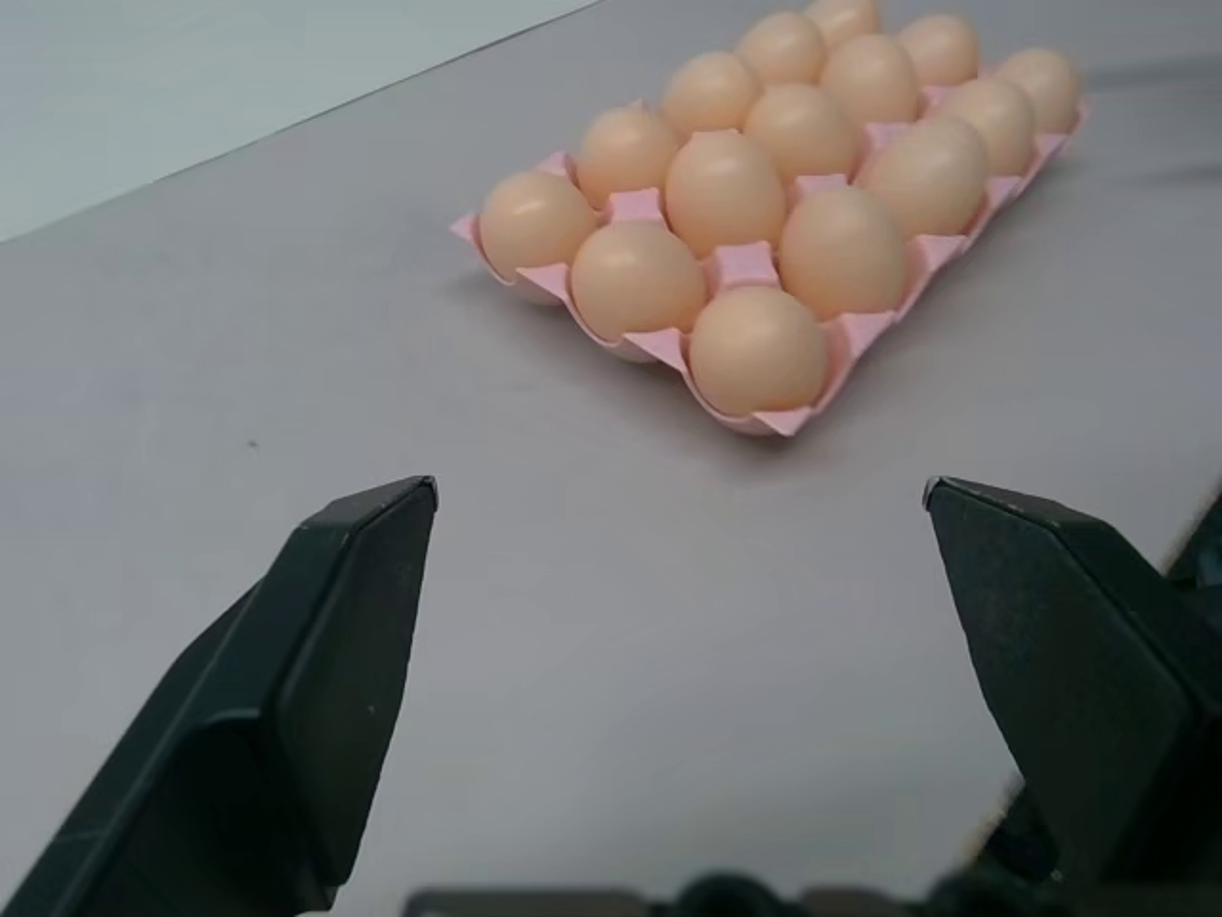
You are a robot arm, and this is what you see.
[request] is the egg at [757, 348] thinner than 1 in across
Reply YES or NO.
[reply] NO
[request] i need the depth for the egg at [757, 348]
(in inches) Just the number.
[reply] 8.1
